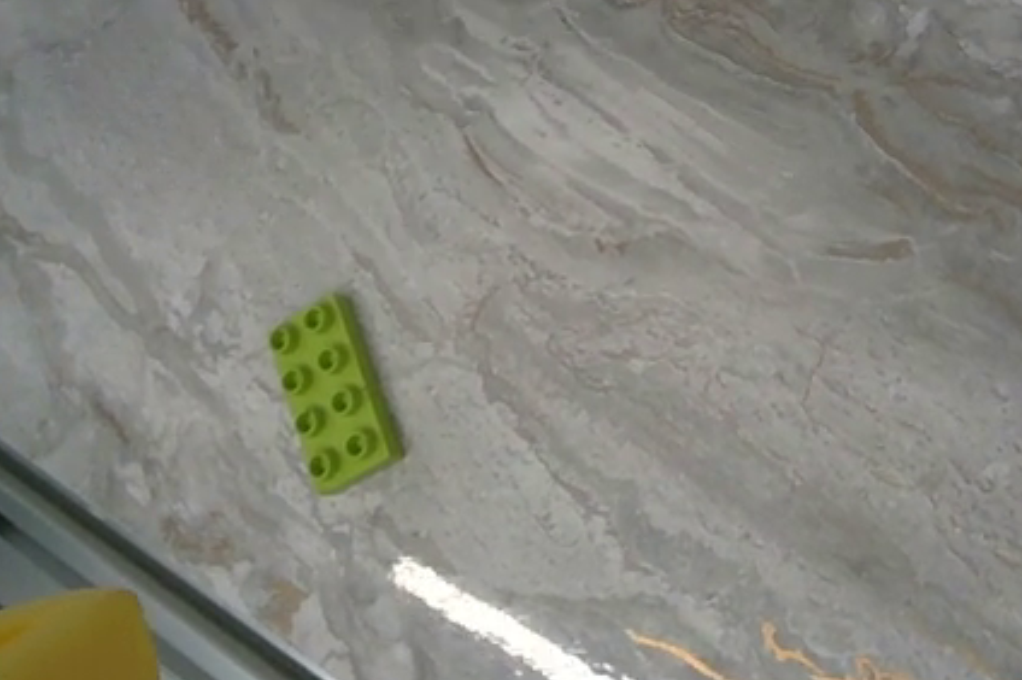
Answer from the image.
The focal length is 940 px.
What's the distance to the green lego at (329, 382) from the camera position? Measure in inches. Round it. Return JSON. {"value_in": 13}
